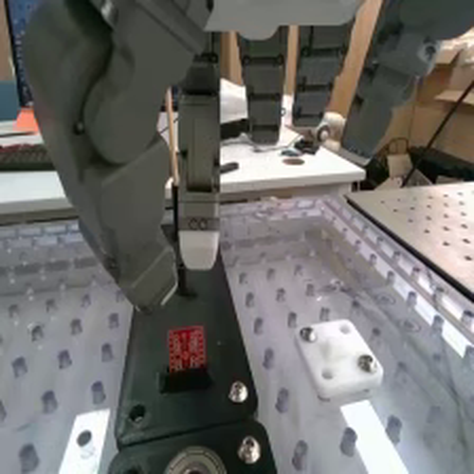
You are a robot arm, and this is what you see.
<question>Which lies at the greater depth: the black keyboard near (13, 157) or the red board near (187, 345)? Reply in plain English.</question>
<answer>The black keyboard is the farther one.</answer>
<question>The red board near (187, 345) less wide than 3.9 centimetres?</question>
<answer>Yes.</answer>
<question>What distance is there between the black keyboard near (13, 157) and the red board near (187, 345), in cm? Reply in plain English.</question>
<answer>It comes to 87.3 centimetres.</answer>
